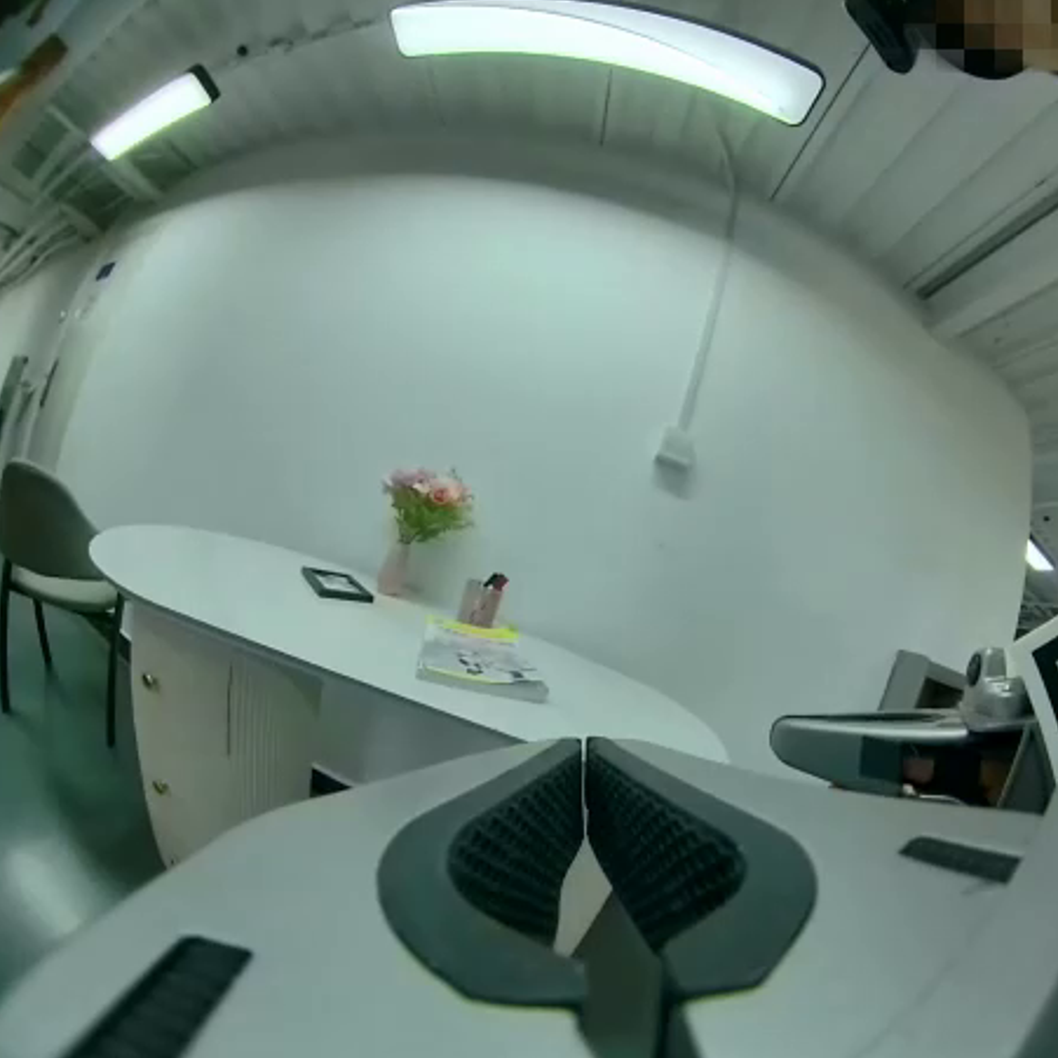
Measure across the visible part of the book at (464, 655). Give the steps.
True size ≈ 18.6 cm
Edges: (422, 649), (534, 667)
Size in the image = √((534 − 422)² + (667 − 649)²) = 113 px
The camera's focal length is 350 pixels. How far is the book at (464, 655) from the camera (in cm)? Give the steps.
Depth = focal length × true size ÷ size in the image = 350 × 18.6 ÷ 113 = 57.6 cm
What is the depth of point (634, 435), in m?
0.940
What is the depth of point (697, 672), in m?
0.964
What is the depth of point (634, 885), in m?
0.077
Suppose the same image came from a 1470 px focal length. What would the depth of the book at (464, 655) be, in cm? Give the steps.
Depth = focal length × true size ÷ size in the image = 1470 × 18.6 ÷ 113 = 242.0 cm
